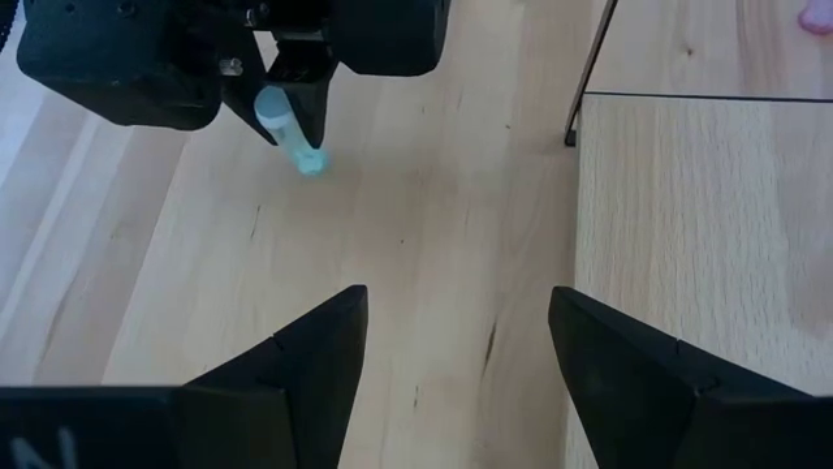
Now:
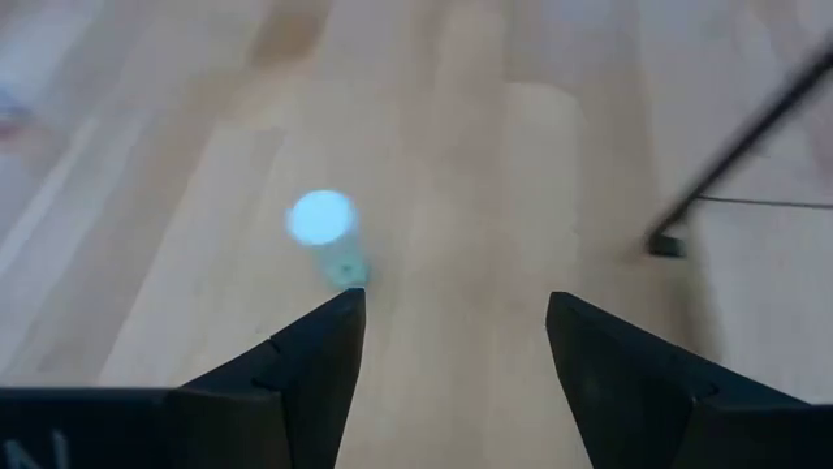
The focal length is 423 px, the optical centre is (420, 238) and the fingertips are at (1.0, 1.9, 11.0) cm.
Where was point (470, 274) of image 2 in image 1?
[414, 164]
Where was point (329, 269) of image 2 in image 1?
[293, 155]
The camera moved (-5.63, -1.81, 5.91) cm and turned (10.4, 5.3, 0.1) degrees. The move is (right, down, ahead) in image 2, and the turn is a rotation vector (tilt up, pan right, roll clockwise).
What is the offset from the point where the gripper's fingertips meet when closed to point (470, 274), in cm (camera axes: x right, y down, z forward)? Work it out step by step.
Match in image 1: (414, 164)
Lens distortion: small
Without the rotation = (414, 164) rotated by (-10.4, -5.3, -0.1) degrees = (375, 241)
Parallax in x = 375 - 470 = -95 px
Pixels from centre = 375 - 420 = -45 px
Depth = (focal length · move right - pixels from centre · move ahead) / parallax = (423 · (-5.63) - (-45) · 5.91) / (-95) = (-2381.49 - (-265.95)) / (-95) = -2115.54 / (-95) = 22.3 cm
Right of the camera = (x - centre x) · depth / focal length = (470 - 420) · 22.3 / 423 = 2.6 cm
Down from the camera = (y - centre y) · depth / focal length = (274 - 238) · 22.3 / 423 = 1.9 cm
From the fingertips = (right, down, depth) - fingertips = (2.6, 1.9, 22.3) - (1.0, 1.9, 11.0) = (1.6, 0.0, 11.3) cm
If I closed now, would that point be between the fingertips? no
